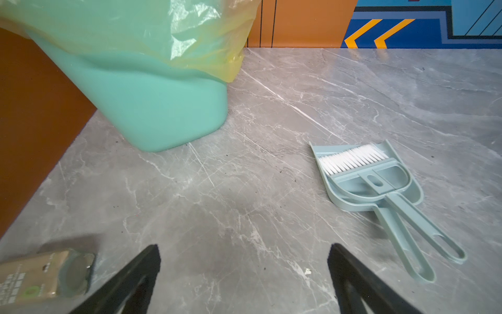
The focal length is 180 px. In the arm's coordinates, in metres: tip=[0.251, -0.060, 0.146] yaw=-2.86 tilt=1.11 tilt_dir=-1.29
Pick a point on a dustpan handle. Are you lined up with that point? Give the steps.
Dustpan handle: pixel (401, 239)
Spot straight below the gripper: (243, 277)
Error right in the picture: about 0.178 m
Error up in the picture: about 0.029 m
Picture right, in the arm's axes = (cos(yaw), sin(yaw)) = (cos(-2.86), sin(-2.86)) = (-0.961, -0.278)
Picture up, in the arm's axes = (-sin(yaw), cos(yaw)) = (0.278, -0.961)
Move = error right * picture right + error up * picture up = 0.178 * (-0.961, -0.278) + 0.029 * (0.278, -0.961) = (-0.163, -0.077) m
New position = tip + move = (0.251, -0.060) + (-0.163, -0.077) = (0.088, -0.137) m
Length of the move = sqrt((-0.163)^2 + (-0.077)^2) = 0.180 m
Lined up (within 0.02 m)? 0.180 >= 0.02, so no
